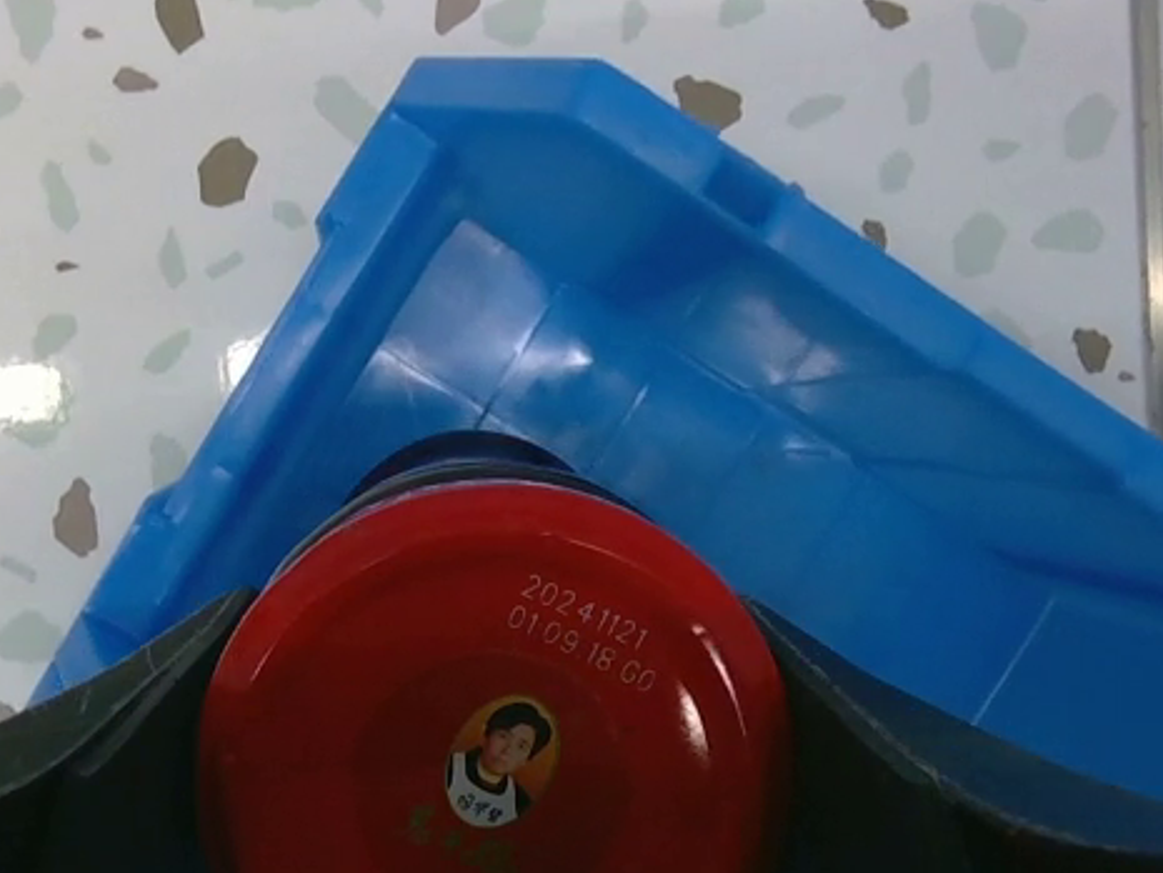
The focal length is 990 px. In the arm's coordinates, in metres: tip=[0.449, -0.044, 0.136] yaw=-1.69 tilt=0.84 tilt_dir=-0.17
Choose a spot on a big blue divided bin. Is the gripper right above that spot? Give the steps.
Big blue divided bin: at (644, 341)
Going straight down, the gripper lands at: (490, 618)
Gap right in the picture ≈ 0.048 m
Gap up in the picture ≈ 0.056 m
Picture right, in the arm's axes = (cos(yaw), sin(yaw)) = (cos(-1.69), sin(-1.69)) = (-0.119, -0.993)
Picture up, in the arm's axes = (-sin(yaw), cos(yaw)) = (0.993, -0.119)
Move = gap right × picture right + gap up × picture up = 0.048 × (-0.119, -0.993) + 0.056 × (0.993, -0.119) = (0.050, -0.054) m
New position = tip + move = (0.449, -0.044) + (0.050, -0.054) = (0.499, -0.098) m
Length of the move = √(0.050² + (-0.054)²) = 0.074 m
Lined up (within 0.02 m)? 0.074 ≥ 0.02, so no
